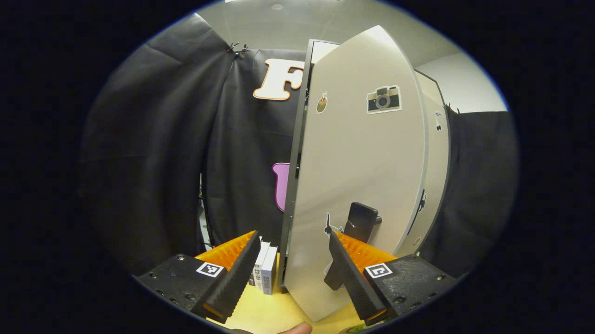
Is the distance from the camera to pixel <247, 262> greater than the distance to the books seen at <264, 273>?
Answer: no
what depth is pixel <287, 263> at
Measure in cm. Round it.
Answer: 34 centimeters
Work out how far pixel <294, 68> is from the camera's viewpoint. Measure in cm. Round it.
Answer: 59 centimeters
